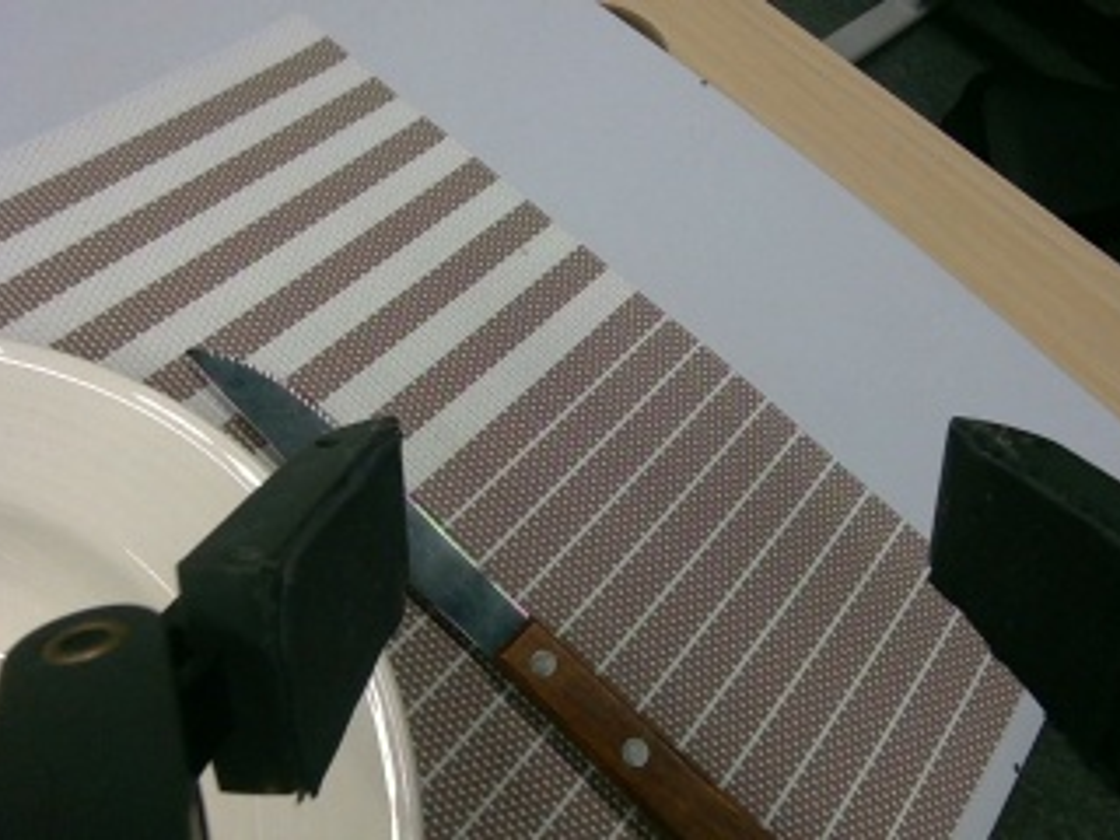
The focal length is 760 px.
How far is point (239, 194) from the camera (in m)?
0.217
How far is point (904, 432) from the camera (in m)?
0.227
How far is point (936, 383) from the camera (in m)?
0.237
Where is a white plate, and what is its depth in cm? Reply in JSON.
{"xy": [50, 481], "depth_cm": 14.9}
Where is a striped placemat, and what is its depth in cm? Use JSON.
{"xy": [257, 218], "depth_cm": 21.5}
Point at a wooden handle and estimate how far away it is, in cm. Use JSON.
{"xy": [628, 747], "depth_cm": 16.3}
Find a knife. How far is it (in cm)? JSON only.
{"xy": [687, 806], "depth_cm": 16.1}
